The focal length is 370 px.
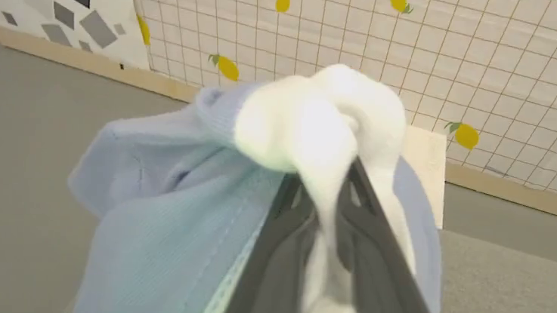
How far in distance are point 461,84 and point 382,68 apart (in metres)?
0.17

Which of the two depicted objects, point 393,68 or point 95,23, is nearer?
point 393,68

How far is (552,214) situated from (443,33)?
1.829 ft

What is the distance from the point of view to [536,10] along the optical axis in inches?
23.02

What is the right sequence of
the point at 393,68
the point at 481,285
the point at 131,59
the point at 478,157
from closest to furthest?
1. the point at 481,285
2. the point at 393,68
3. the point at 478,157
4. the point at 131,59

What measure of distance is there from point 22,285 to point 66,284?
3.08 inches

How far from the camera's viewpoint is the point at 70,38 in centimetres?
106.2

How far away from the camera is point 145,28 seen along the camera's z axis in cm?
93.3

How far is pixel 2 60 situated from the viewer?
46.58 inches

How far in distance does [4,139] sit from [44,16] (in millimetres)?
360

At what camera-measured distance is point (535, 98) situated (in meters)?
0.68

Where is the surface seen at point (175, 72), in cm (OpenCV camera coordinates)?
(-27.2, -22.9, 99.5)

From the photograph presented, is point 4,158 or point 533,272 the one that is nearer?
point 533,272

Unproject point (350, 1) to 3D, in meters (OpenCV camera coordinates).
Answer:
(0.141, -0.309, 0.698)

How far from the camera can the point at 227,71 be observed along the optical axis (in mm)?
930

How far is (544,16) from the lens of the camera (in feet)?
1.92

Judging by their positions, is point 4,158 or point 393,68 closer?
point 393,68

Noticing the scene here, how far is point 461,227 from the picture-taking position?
2.700ft

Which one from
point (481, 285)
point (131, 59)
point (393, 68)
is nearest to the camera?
point (481, 285)

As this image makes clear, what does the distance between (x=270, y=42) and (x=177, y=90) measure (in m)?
0.34

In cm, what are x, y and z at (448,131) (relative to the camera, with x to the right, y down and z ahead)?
(39.1, -5.8, 81.0)

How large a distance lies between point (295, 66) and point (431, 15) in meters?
0.31

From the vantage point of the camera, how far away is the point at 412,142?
31.25 inches
